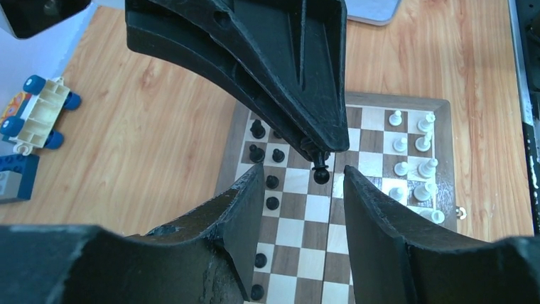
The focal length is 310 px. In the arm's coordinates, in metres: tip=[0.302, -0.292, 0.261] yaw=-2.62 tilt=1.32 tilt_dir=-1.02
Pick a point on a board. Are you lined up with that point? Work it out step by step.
Board: at (304, 275)
Where the gripper would land, going straight down: (327, 231)
Error right in the image ≈ -0.026 m
Error up in the image ≈ -0.047 m
Image right, in the arm's axes = (cos(yaw), sin(yaw)) = (cos(-2.62), sin(-2.62)) = (-0.867, -0.498)
Image up, in the arm's axes = (-sin(yaw), cos(yaw)) = (0.498, -0.867)
Move = error right × image right + error up × image up = -0.026 × (-0.867, -0.498) + (-0.047) × (0.498, -0.867) = (-0.001, 0.054) m
Goal = tip + move = (0.302, -0.292) + (-0.001, 0.054) = (0.301, -0.238) m
Length of the move = √((-0.001)² + 0.054²) = 0.054 m
Lined up (within 0.02 m)? 0.054 ≥ 0.02, so no
